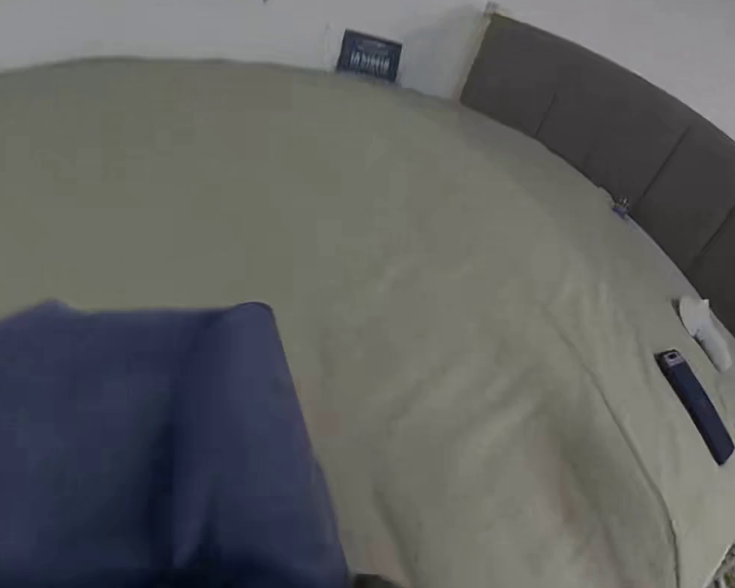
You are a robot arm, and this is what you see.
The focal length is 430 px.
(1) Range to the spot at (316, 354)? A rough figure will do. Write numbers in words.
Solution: two hundred forty-seven millimetres
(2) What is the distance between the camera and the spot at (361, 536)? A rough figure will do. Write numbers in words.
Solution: one hundred seventy-three millimetres
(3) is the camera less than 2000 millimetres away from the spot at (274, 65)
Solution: yes
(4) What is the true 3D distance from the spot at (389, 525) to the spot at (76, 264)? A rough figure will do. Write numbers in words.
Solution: two hundred forty-six millimetres
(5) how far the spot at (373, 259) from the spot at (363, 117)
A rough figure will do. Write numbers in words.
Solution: four hundred twenty-six millimetres
